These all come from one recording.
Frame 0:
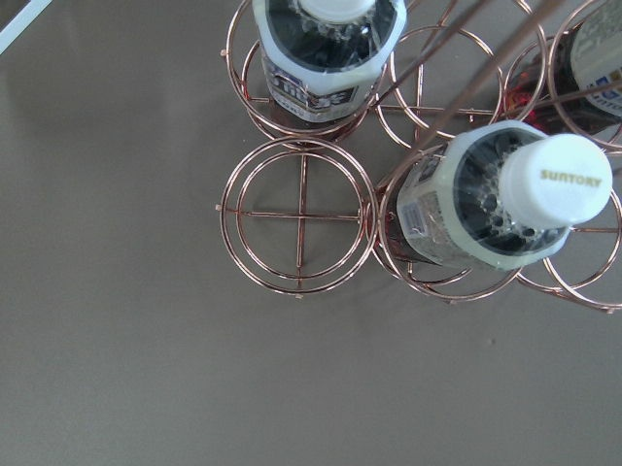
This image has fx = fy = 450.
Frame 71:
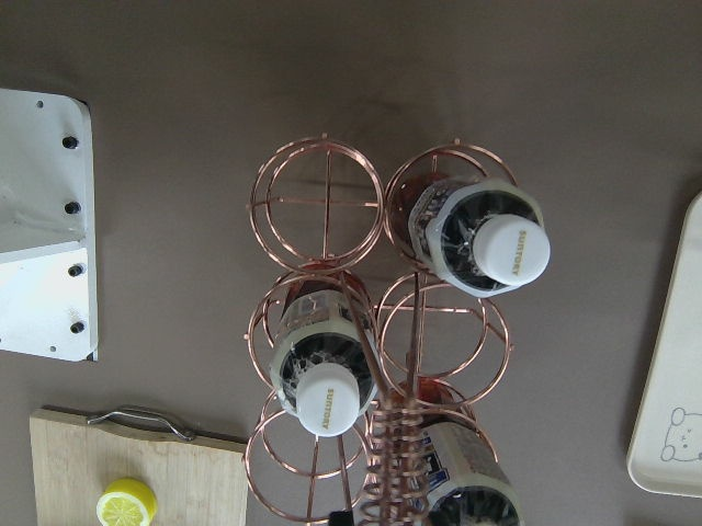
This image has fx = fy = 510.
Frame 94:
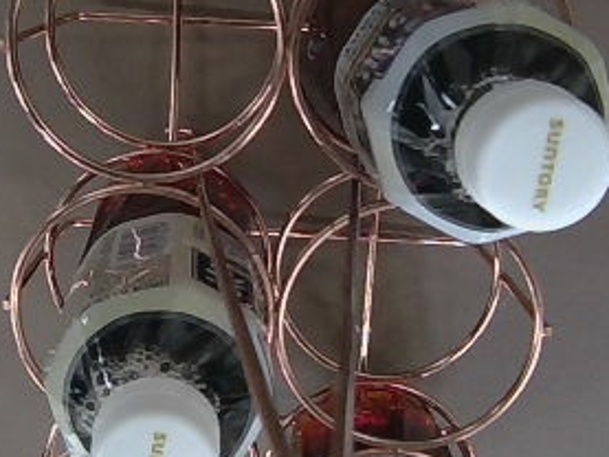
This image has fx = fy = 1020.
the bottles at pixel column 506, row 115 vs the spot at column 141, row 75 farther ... spot at column 141, row 75
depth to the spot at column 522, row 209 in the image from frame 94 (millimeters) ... 252
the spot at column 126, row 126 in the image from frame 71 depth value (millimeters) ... 460
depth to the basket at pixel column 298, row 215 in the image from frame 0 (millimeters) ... 349
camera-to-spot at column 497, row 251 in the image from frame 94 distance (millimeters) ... 448
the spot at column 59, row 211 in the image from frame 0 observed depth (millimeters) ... 350
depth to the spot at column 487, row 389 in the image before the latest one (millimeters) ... 488
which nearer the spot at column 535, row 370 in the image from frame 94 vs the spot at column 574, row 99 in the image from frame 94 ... spot at column 574, row 99 in the image from frame 94
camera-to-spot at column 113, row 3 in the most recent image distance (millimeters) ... 424
